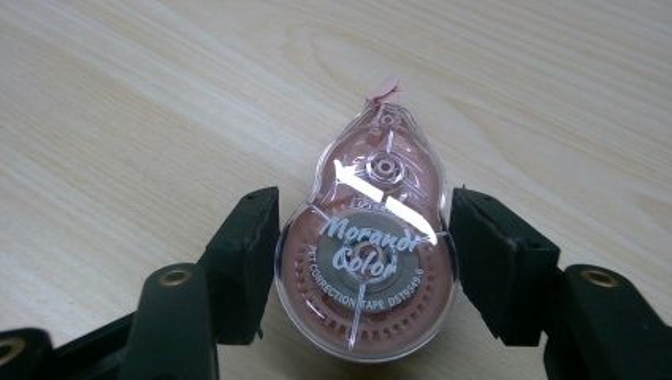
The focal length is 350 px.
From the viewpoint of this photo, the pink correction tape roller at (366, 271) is 0.078 m away.
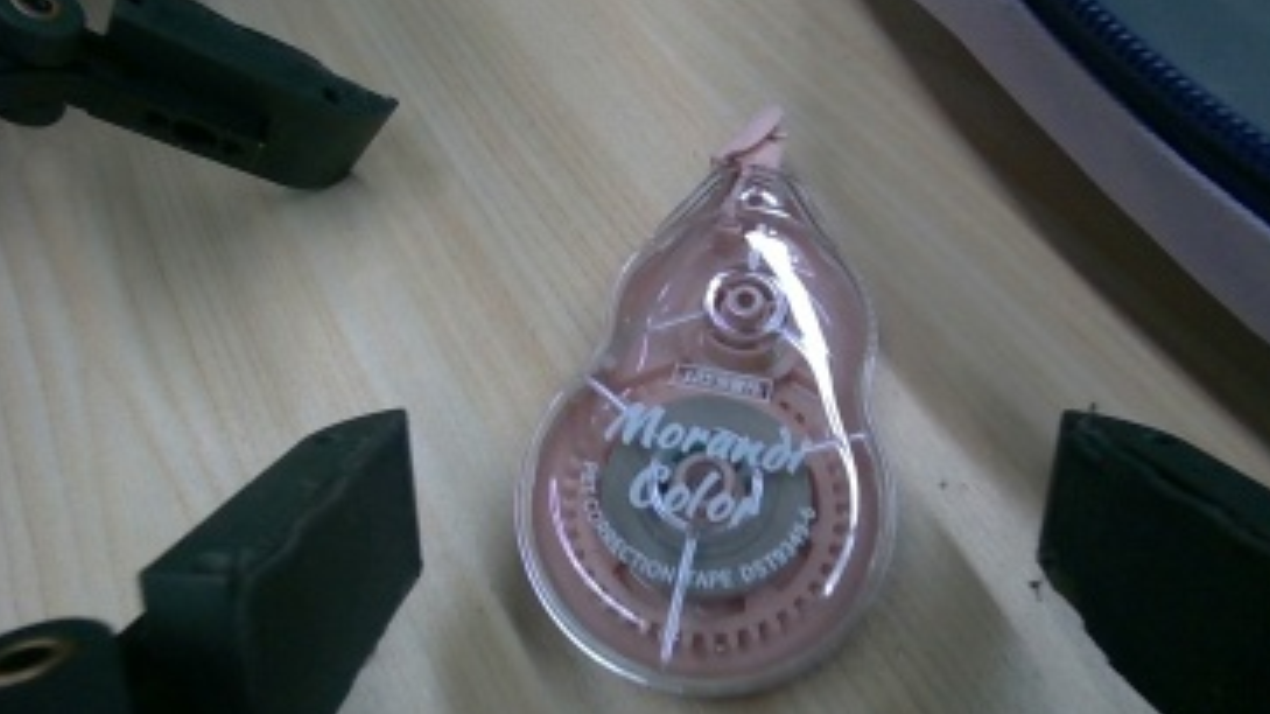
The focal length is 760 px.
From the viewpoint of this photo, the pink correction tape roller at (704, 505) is 0.106 m away.
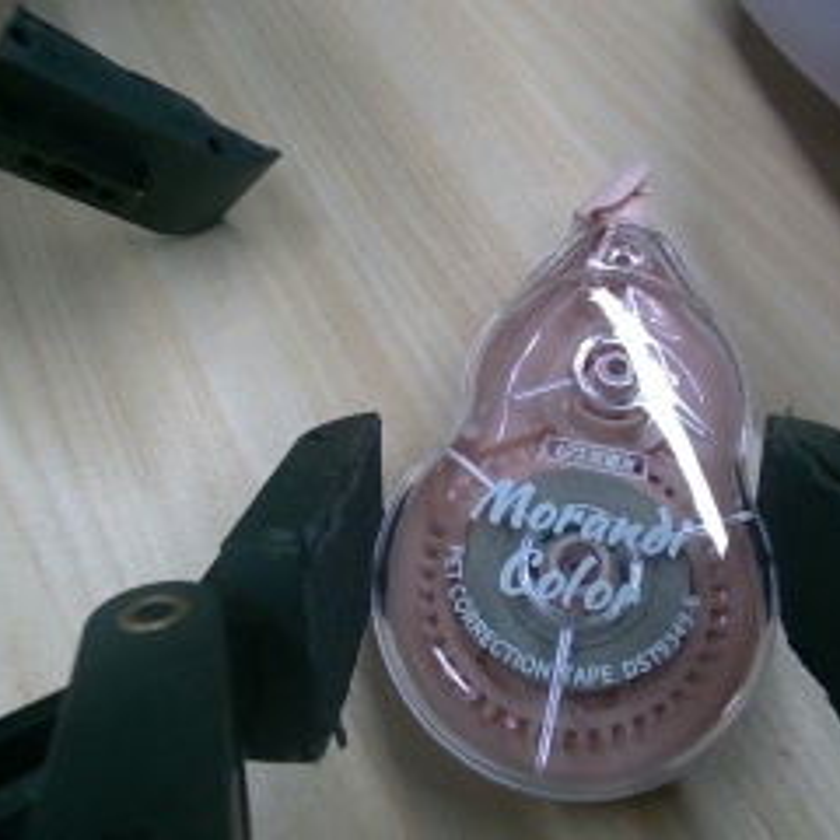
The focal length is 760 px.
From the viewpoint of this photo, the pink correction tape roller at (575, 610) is 0.078 m away.
